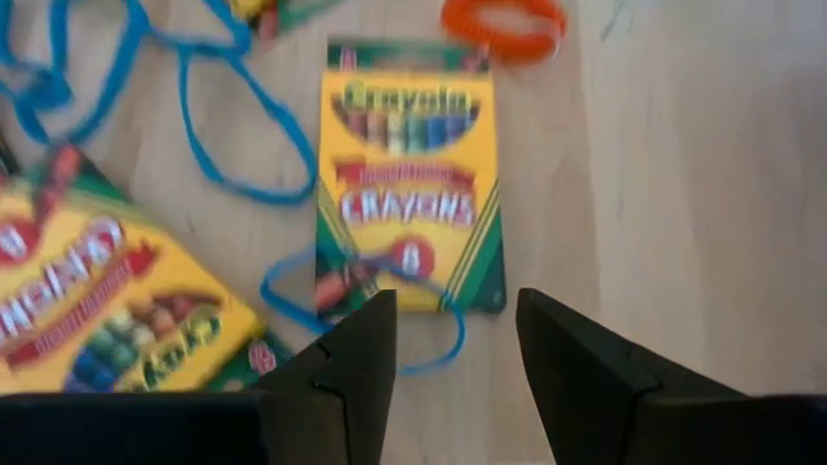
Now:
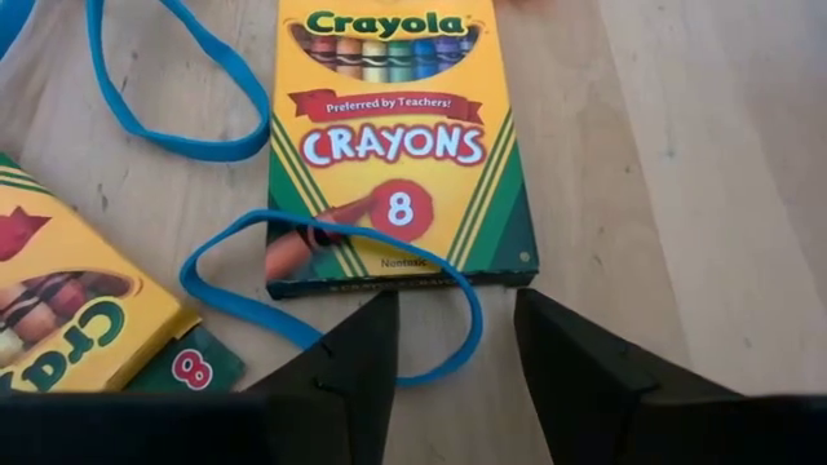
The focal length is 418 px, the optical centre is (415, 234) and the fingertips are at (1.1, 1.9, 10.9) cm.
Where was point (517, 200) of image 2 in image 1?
[495, 254]
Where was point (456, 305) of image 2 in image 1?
[447, 326]
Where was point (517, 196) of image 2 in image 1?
[496, 251]
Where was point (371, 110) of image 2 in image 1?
[393, 176]
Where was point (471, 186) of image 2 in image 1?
[463, 243]
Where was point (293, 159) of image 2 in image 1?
[333, 214]
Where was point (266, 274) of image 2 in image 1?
[316, 301]
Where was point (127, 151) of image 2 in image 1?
[207, 187]
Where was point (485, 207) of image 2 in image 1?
[471, 259]
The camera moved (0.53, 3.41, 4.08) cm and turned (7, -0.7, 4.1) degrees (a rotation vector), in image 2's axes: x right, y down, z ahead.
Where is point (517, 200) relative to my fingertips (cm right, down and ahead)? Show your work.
In image 1: (495, 254)
Lens distortion: small
With the camera's turn undone = (495, 254) rotated by (-7, 0.7, -4.1) degrees = (504, 300)
Parallax in y = 300 - 200 = 100 px
Pixels from centre = 300 - 234 = 66 px
Depth = (focal length × move down - pixels from centre × move ahead) / parallax = (418 × 3.41 - 66 × 4.08) / 100 = (1425.38 - 269.28) / 100 = 1156.1 / 100 = 11.6 cm
Right of the camera = (x - centre x) × depth / focal length = (517 - 415) × 11.6 / 418 = 2.8 cm
Down from the camera = (y - centre y) × depth / focal length = (200 - 234) × 11.6 / 418 = -0.9 cm
From the fingertips = (right, down, depth) - fingertips = (2.8, -0.9, 11.6) - (1.1, 1.9, 10.9) = (1.7, -2.8, 0.7) cm
Between the fingers? no
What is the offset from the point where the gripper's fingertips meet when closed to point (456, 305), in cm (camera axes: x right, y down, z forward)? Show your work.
In image 1: (447, 326)
Lens distortion: small
With the camera's turn undone = (447, 326) rotated by (-7, 0.7, -4.1) degrees = (462, 379)
Parallax in y = 379 - 305 = 74 px
Pixels from centre = 379 - 234 = 145 px
Depth = (focal length × move down - pixels from centre × move ahead) / parallax = (418 × 3.41 - 145 × 4.08) / 74 = (1425.38 - 591.6) / 74 = 833.78 / 74 = 11.3 cm
Right of the camera = (x - centre x) × depth / focal length = (456 - 415) × 11.3 / 418 = 1.1 cm
Down from the camera = (y - centre y) × depth / focal length = (305 - 234) × 11.3 / 418 = 1.9 cm
From the fingertips = (right, down, depth) - fingertips = (1.1, 1.9, 11.3) - (1.1, 1.9, 10.9) = (0.0, 0.0, 0.4) cm
Between the fingers? yes
